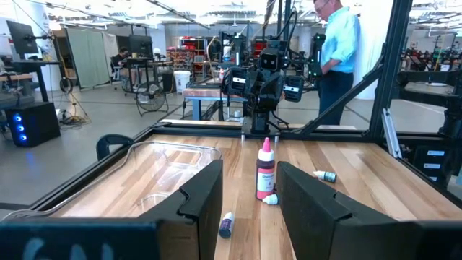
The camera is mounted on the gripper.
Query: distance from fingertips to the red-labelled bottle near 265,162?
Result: roughly 313 mm
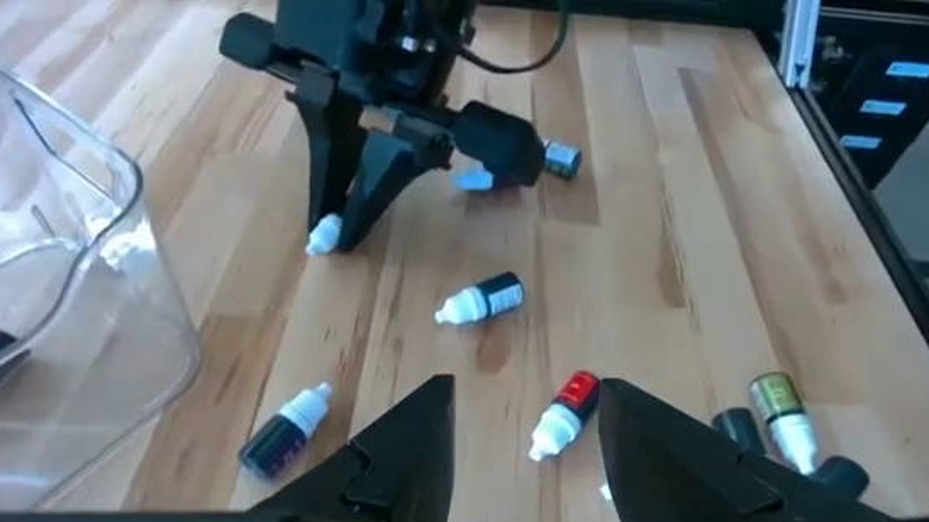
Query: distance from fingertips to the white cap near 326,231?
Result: roughly 235 mm
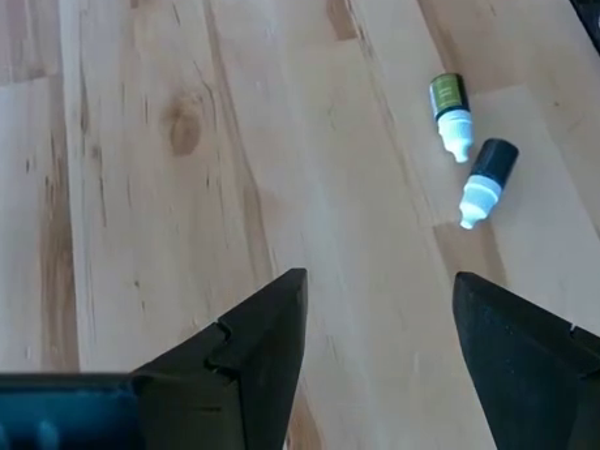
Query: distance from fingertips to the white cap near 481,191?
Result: roughly 119 mm
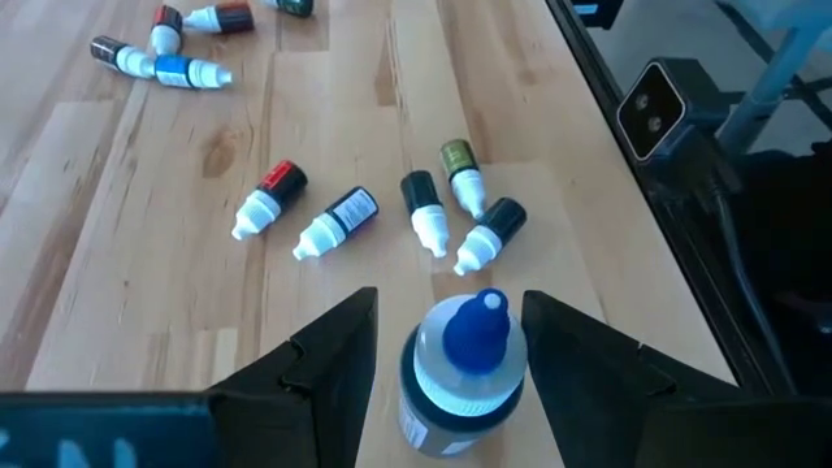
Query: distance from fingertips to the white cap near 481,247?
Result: roughly 103 mm
